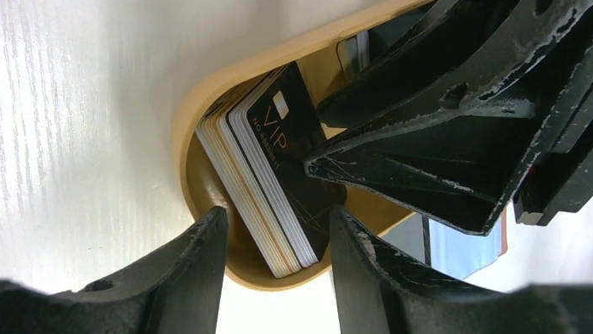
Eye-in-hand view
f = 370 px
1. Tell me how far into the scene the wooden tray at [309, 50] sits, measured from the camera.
14.4 cm
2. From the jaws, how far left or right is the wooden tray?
1.3 cm to the right
